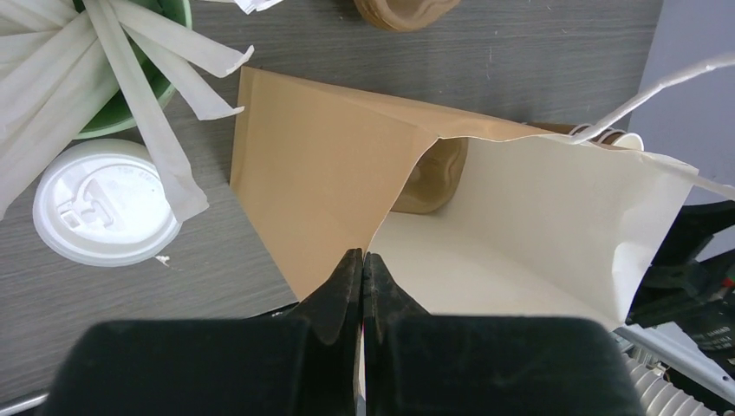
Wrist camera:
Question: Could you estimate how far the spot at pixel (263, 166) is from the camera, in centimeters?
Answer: Depth: 26.7 cm.

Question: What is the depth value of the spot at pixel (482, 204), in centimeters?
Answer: Its depth is about 35.1 cm.

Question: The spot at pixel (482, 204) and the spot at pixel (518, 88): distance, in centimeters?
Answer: It comes to 24.2 cm.

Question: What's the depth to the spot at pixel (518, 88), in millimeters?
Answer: Roughly 506 mm from the viewpoint.

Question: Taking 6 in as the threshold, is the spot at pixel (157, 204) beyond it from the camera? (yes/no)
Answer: Yes.

